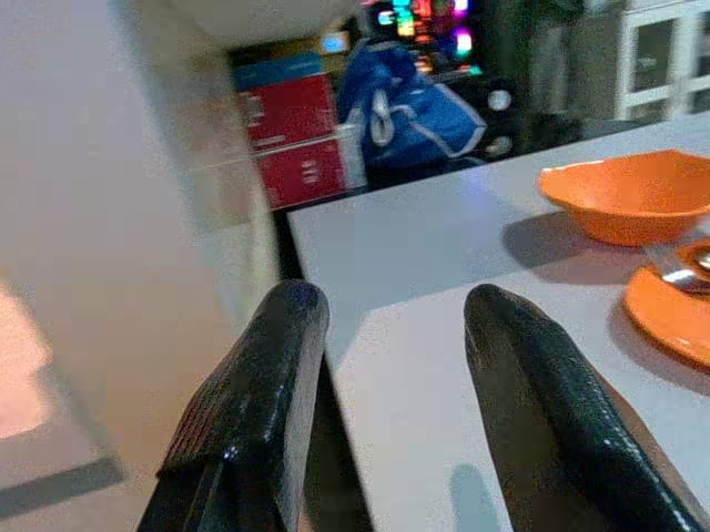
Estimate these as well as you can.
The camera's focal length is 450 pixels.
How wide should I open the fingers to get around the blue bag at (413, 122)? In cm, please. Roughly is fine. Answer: 25 cm
